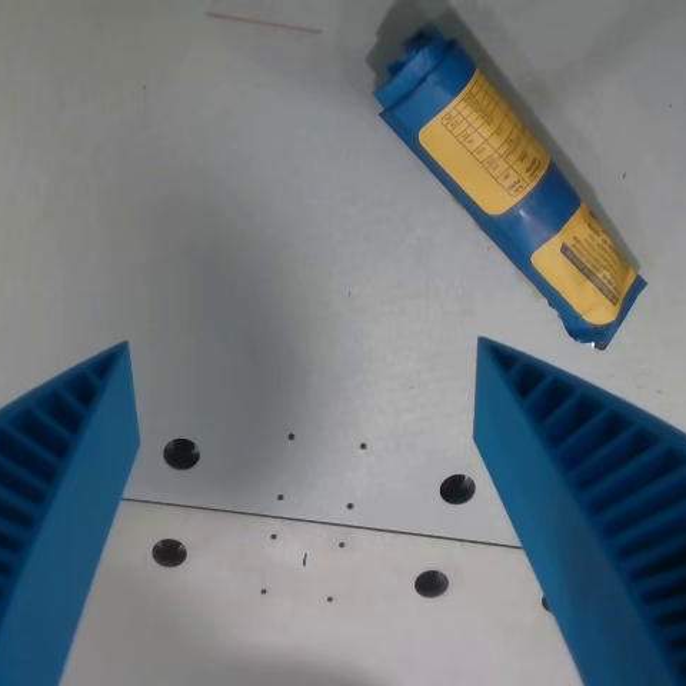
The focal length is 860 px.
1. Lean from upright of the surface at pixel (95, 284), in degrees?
90
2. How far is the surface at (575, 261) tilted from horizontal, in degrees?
5
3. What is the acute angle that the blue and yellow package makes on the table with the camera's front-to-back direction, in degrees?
37
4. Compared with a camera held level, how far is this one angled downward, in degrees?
66
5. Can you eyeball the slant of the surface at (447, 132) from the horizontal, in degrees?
18
